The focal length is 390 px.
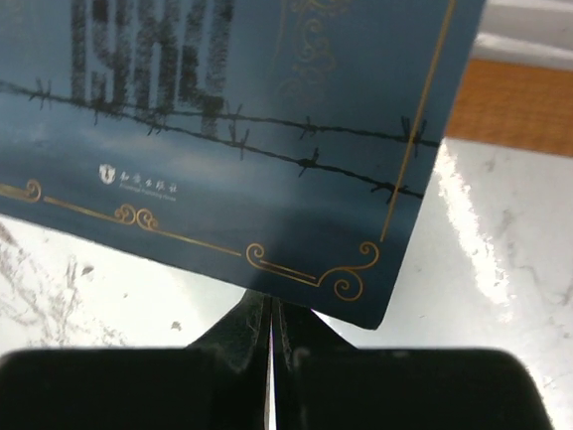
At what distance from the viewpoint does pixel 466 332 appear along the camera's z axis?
0.479ft

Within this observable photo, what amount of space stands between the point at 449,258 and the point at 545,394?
67mm

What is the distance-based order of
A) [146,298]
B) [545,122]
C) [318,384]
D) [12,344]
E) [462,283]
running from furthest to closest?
[12,344] > [146,298] > [462,283] > [545,122] > [318,384]

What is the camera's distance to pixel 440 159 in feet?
0.423

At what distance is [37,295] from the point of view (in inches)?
7.47

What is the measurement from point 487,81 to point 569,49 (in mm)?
35

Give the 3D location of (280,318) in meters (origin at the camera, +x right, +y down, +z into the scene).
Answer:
(-0.002, 0.026, 0.097)

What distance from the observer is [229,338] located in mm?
83

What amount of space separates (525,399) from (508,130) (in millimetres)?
86

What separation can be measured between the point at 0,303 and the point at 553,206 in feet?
0.827

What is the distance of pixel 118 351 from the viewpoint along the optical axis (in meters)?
0.034

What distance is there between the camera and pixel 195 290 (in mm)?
167

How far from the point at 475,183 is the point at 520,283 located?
40mm

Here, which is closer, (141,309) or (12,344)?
(141,309)

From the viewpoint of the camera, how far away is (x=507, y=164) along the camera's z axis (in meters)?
0.125

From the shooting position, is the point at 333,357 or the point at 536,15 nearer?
the point at 333,357

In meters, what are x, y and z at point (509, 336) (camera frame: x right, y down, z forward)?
(0.082, 0.045, 0.143)

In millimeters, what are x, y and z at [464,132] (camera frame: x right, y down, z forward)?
(46, -21, 102)

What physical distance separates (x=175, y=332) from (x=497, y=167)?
147 mm

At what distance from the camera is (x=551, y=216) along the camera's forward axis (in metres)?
0.127

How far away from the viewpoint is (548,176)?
0.406 ft

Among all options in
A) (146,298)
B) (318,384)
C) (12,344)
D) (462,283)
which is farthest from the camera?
(12,344)
